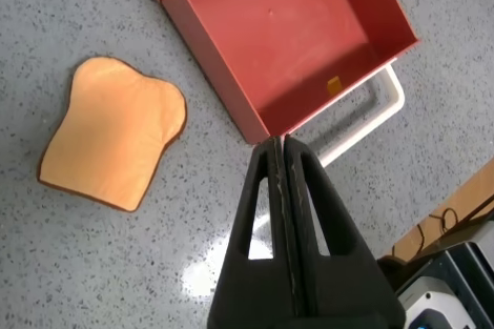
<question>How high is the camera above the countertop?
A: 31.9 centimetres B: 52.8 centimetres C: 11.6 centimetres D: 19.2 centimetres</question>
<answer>A: 31.9 centimetres</answer>
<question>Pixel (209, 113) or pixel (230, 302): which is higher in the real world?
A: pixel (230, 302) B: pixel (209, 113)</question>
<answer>A: pixel (230, 302)</answer>
